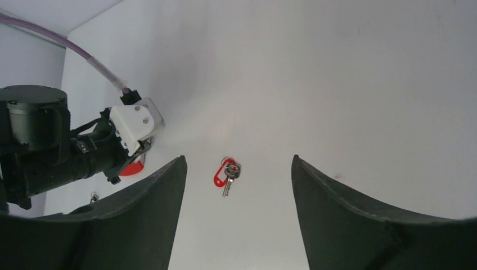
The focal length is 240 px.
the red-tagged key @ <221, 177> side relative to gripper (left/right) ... left
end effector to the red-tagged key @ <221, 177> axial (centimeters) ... 10.3
